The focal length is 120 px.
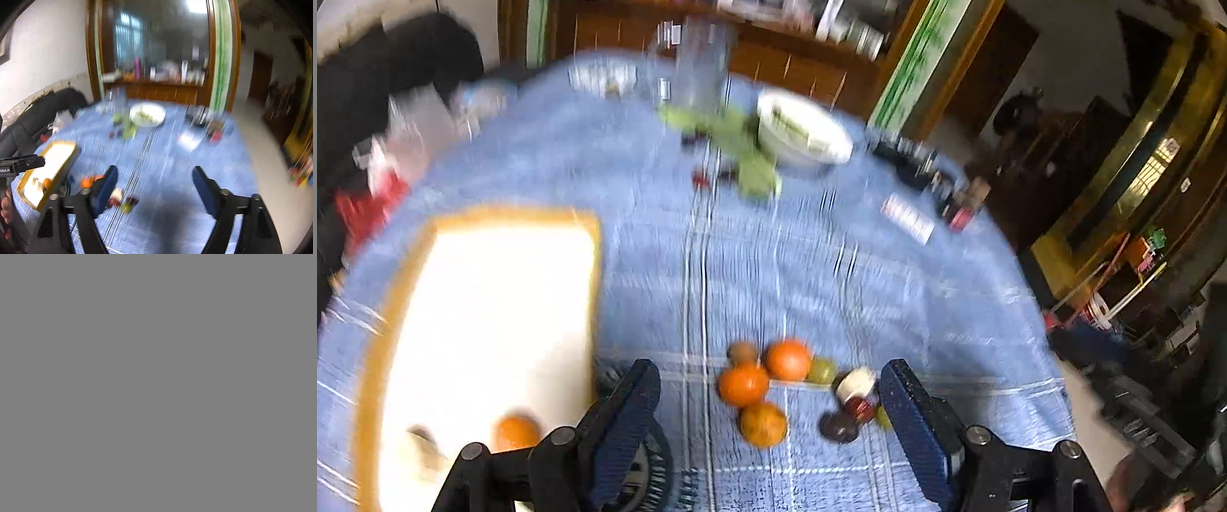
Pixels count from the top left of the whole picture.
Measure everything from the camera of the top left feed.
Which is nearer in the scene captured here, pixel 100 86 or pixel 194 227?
pixel 194 227

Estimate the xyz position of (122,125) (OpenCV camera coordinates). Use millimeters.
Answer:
(-150, -44, 549)

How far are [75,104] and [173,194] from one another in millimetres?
1461

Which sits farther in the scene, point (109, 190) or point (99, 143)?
point (99, 143)

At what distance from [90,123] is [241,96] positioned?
4.75m

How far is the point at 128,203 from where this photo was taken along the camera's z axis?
0.25 metres

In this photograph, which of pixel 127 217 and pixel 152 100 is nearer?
pixel 127 217

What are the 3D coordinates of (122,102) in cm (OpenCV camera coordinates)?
(-15.7, -16.2, 56.2)

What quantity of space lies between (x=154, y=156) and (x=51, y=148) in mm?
462

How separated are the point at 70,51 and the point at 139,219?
189.2cm

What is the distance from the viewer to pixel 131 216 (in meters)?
0.23

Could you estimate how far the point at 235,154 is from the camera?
1.167 ft

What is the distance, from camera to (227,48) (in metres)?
0.80

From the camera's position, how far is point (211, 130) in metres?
0.44

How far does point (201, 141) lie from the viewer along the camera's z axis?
0.45 meters

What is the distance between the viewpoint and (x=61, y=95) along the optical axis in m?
1.01

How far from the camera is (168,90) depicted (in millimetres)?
1128
